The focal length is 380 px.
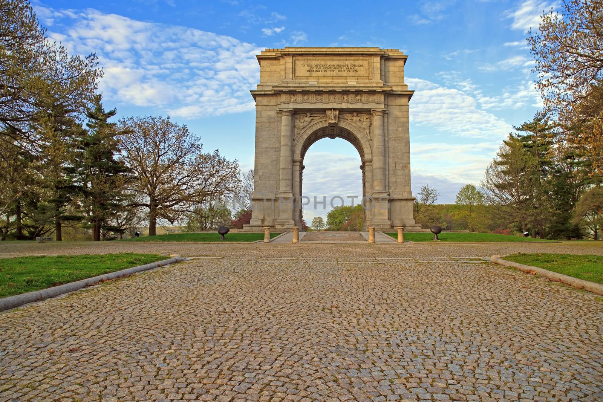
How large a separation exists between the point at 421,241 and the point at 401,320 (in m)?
17.8

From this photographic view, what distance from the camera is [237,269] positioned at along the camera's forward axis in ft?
33.2

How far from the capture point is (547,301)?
20.5 ft

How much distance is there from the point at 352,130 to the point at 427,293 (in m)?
26.9

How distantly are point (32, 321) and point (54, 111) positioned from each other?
13.5m

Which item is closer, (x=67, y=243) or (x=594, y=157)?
(x=594, y=157)

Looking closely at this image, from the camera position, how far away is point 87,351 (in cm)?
380

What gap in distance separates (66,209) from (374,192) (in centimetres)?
2554

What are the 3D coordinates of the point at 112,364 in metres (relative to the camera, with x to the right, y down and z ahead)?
(-1.73, 1.49, 3.48)

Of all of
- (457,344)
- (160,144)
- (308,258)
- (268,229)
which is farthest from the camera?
(160,144)

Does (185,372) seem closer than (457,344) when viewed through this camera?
Yes

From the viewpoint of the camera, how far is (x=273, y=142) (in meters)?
32.6

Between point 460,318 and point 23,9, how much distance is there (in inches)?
770

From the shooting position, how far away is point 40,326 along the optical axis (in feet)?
15.4

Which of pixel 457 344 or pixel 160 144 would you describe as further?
pixel 160 144

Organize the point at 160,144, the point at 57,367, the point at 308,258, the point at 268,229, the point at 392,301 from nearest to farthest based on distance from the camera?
the point at 57,367, the point at 392,301, the point at 308,258, the point at 268,229, the point at 160,144

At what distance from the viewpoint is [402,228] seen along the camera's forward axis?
73.7 feet

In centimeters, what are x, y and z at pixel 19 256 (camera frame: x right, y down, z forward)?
(-1007, 196, 1359)

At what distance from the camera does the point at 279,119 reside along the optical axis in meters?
32.7

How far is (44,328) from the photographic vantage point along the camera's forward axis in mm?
4602

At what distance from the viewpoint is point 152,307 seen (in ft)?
18.8

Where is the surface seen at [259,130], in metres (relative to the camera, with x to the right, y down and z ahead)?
(-3.64, -6.02, 32.75)

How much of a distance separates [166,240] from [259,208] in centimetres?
926
